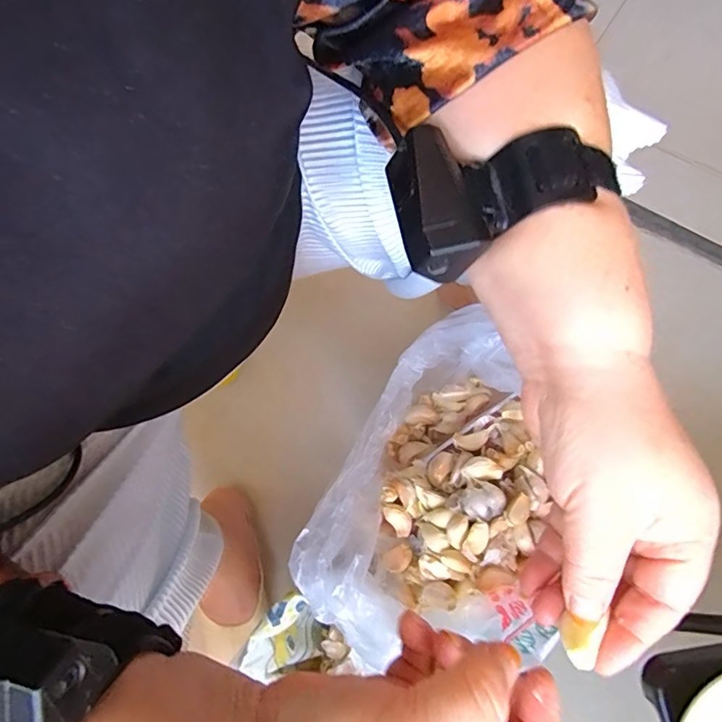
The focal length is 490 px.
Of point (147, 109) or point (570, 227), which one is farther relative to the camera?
point (570, 227)

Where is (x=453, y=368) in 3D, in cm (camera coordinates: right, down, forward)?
(8.2, 0.7, 43.4)

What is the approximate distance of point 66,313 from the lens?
19.9 centimetres

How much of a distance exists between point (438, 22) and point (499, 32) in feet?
0.095

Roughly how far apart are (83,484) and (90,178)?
23.3cm

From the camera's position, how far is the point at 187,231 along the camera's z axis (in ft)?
0.701

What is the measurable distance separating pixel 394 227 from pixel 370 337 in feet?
1.138

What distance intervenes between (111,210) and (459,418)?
35.2 centimetres

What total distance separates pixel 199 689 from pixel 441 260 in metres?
0.205

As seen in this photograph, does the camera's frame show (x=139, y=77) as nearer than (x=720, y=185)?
Yes

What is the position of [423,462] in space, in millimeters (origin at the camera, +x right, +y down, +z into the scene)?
(54, 88, 422)

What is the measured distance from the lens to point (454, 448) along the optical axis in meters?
0.425

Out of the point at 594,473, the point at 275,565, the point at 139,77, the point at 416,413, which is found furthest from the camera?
the point at 275,565

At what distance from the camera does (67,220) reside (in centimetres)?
18.6

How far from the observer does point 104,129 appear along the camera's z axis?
179mm

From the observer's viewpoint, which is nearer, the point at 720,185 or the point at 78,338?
the point at 78,338

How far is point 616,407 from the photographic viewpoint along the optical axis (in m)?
0.199

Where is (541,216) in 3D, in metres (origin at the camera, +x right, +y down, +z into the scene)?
(0.080, -0.064, 0.216)

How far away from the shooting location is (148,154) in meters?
0.188

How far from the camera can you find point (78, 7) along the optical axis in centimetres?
16.0

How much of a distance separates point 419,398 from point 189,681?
0.322 metres

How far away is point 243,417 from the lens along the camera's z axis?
2.309ft

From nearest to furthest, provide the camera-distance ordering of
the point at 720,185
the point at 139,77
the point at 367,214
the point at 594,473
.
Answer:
the point at 139,77, the point at 594,473, the point at 367,214, the point at 720,185
